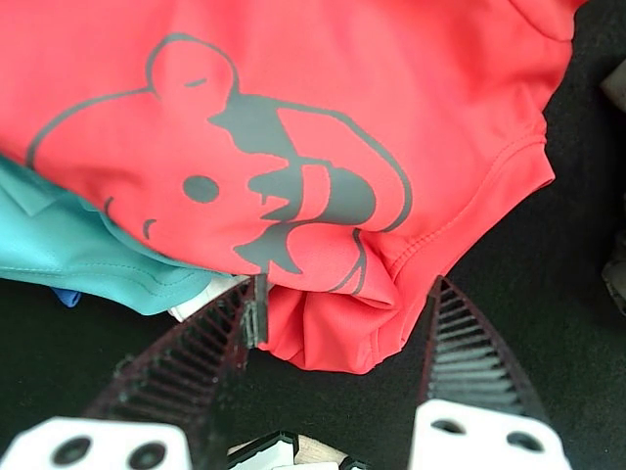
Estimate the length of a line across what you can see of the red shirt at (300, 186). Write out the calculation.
True size ≈ 20.0 cm
Opposite edges: (63, 186), (540, 186)
Apparent size = 540 − 63 = 477 px
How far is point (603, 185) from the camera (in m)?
0.261
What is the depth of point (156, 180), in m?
0.142
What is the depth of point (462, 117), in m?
0.196
